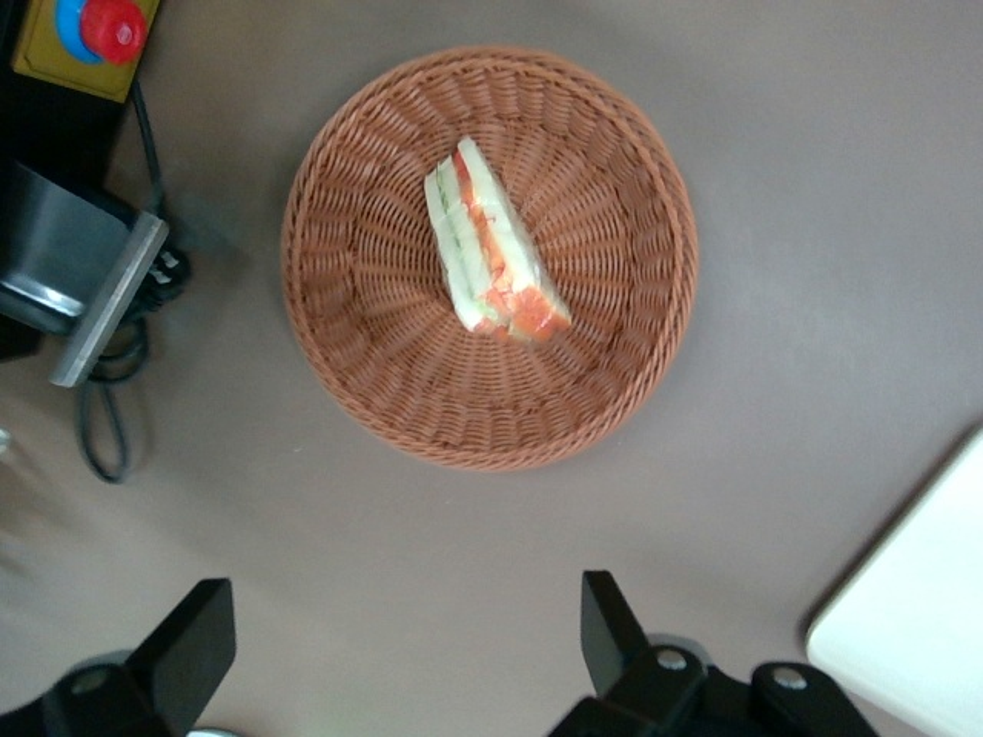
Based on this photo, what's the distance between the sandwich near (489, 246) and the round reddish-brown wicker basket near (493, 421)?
about 6.2 inches
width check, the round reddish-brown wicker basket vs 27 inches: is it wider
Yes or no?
no
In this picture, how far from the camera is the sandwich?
about 14.3 inches
